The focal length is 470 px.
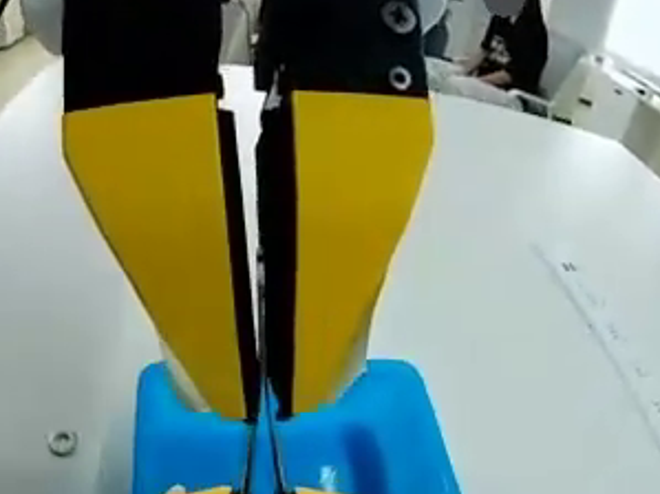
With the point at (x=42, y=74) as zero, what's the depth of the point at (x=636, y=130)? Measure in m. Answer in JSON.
{"value_m": 1.869}
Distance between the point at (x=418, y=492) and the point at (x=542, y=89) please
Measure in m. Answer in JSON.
{"value_m": 2.252}
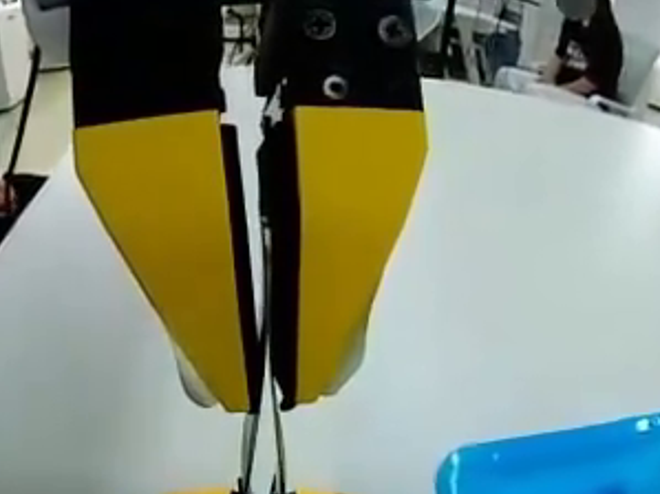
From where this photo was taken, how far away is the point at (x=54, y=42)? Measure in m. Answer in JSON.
{"value_m": 0.058}
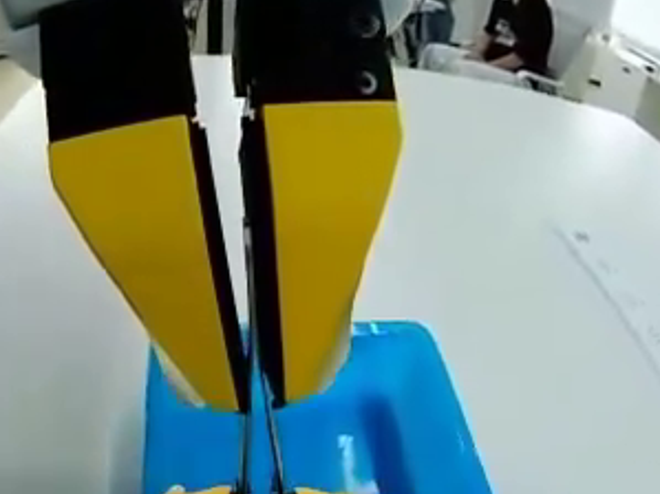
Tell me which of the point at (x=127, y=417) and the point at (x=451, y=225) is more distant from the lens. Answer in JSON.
{"value": "point at (x=451, y=225)"}
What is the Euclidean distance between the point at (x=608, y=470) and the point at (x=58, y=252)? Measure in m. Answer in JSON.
{"value_m": 0.377}
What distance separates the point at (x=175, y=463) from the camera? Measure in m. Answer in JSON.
{"value_m": 0.178}
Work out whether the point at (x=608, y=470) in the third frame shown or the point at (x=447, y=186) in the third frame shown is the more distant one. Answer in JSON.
{"value": "point at (x=447, y=186) in the third frame shown"}
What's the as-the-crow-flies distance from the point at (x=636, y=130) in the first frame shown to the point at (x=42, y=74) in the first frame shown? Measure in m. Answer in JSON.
{"value_m": 3.083}
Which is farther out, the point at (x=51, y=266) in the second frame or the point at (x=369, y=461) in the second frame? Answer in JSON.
{"value": "point at (x=51, y=266) in the second frame"}
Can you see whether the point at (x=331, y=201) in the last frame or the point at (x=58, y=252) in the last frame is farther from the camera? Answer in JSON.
{"value": "point at (x=58, y=252) in the last frame"}
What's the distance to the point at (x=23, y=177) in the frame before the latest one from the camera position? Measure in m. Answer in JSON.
{"value_m": 0.746}
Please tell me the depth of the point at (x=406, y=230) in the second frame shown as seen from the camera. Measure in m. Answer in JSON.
{"value_m": 0.317}
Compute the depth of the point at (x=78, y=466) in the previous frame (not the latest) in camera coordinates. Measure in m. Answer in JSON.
{"value_m": 0.151}
